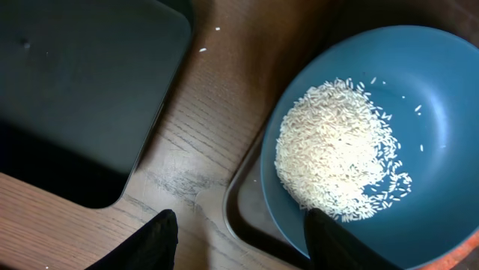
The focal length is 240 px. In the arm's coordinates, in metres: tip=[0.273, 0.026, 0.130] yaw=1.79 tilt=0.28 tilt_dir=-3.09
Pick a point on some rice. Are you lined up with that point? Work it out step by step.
Rice: at (330, 161)
Where the gripper would land: (233, 144)
Gap right in the image: about 0.090 m
Gap up in the image: about -0.013 m
Image right, in the arm's axes = (cos(yaw), sin(yaw)) = (cos(1.79), sin(1.79)) = (-0.217, 0.976)
Image up, in the arm's axes = (-sin(yaw), cos(yaw)) = (-0.976, -0.217)
Move = gap right * image right + gap up * image up = 0.090 * (-0.217, 0.976) + (-0.013) * (-0.976, -0.217) = (-0.007, 0.091) m
Target = tip + move = (0.273, 0.026) + (-0.007, 0.091) = (0.266, 0.117) m
Distance to move = sqrt((-0.007)^2 + 0.091^2) = 0.091 m
Lined up (within 0.02 m)? 0.091 >= 0.02, so no
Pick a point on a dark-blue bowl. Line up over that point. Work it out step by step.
Dark-blue bowl: at (418, 58)
Where the gripper would land: (233, 144)
Gap right in the image: about 0.150 m
Gap up in the image: about 0.078 m
Image right, in the arm's axes = (cos(yaw), sin(yaw)) = (cos(1.79), sin(1.79)) = (-0.217, 0.976)
Image up, in the arm's axes = (-sin(yaw), cos(yaw)) = (-0.976, -0.217)
Move = gap right * image right + gap up * image up = 0.150 * (-0.217, 0.976) + 0.078 * (-0.976, -0.217) = (-0.109, 0.129) m
Target = tip + move = (0.273, 0.026) + (-0.109, 0.129) = (0.164, 0.155) m
Distance to move = sqrt((-0.109)^2 + 0.129^2) = 0.169 m
Lined up to begin with (within 0.02 m)? 0.169 >= 0.02, so no
